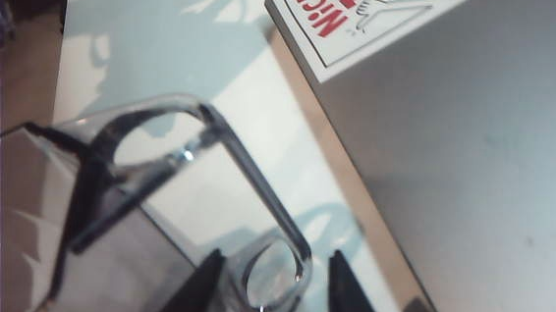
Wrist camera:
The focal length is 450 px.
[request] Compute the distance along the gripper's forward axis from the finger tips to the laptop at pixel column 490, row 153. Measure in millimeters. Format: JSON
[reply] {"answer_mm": 59}
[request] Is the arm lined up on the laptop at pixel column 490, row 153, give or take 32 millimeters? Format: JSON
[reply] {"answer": false}
